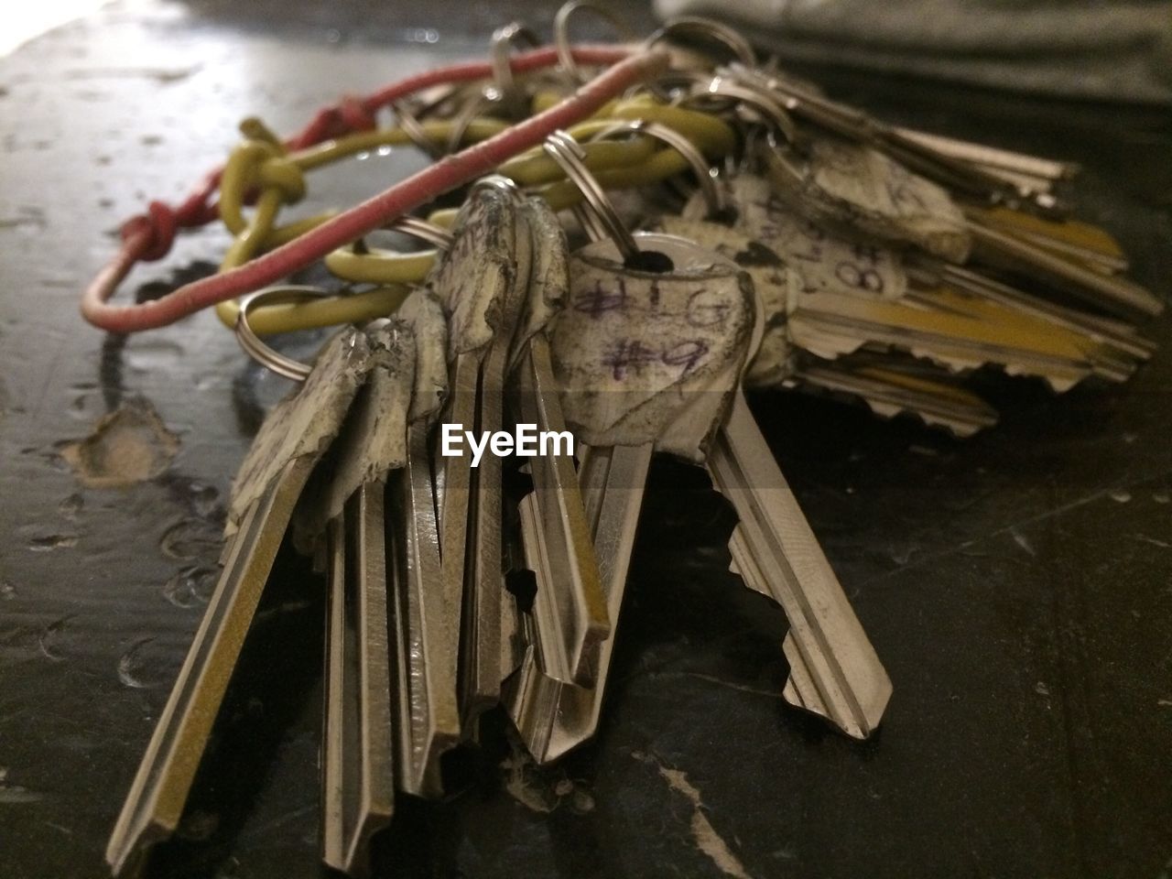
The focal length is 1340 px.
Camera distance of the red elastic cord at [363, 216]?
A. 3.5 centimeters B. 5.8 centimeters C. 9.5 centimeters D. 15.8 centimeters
D
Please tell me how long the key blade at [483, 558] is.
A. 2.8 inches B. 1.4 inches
B
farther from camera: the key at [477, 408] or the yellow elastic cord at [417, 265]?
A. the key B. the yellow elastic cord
B
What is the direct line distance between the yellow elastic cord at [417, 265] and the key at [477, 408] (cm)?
3.1 centimeters.
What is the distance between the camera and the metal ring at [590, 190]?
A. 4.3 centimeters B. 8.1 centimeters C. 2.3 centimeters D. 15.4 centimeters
D
